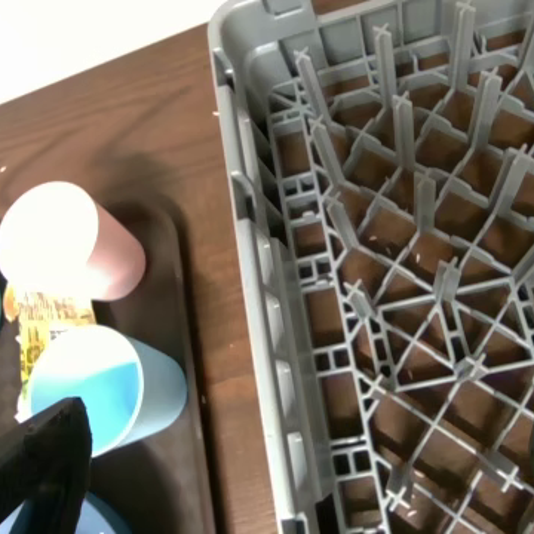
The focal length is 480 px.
Distance the end effector must still advance to come level with the grey rack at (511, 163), in m? Answer in a sentence.

In the pointing direction, the distance still to close between the jaws and the grey rack is 0.20 m.

How much more forward travel do the fingers need to be level with the pink cup, in m? Answer in a sentence.

Counting only the direction the gripper points, the pink cup is ahead of the jaw tips by 0.21 m.

Which way should the end effector shift to line up with the pink cup, left or right? Answer in a sentence.

In this image, the pink cup sits on the gripper's left.

How far across, left or right, is the grey rack from the jaws, in m? Answer in a sentence.

The off-center distance of the grey rack from the gripper centerline is 0.11 m to the right.

